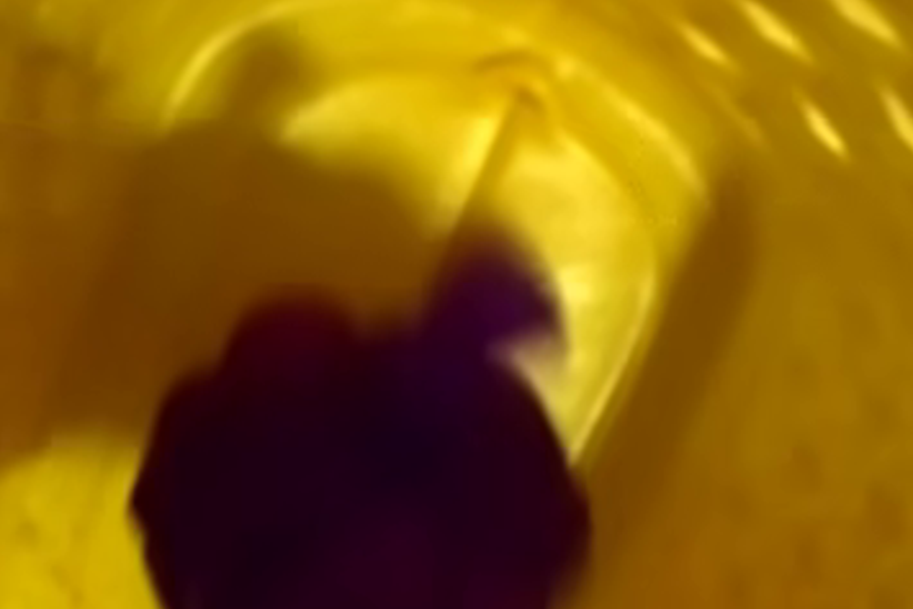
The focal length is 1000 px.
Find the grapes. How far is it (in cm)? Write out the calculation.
Position in the image: (363, 561)
Edge pixels: (152, 576), (567, 466)
Apparent size = √((567 − 152)² + (576 − 466)²) = 429 px
Real size ≈ 9.3 cm
Distance from the camera = focal length × real size ÷ apparent size = 1000 × 9.3 ÷ 429 = 21.7 cm
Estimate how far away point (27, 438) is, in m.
0.200
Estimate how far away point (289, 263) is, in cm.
20.0
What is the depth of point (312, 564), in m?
0.208
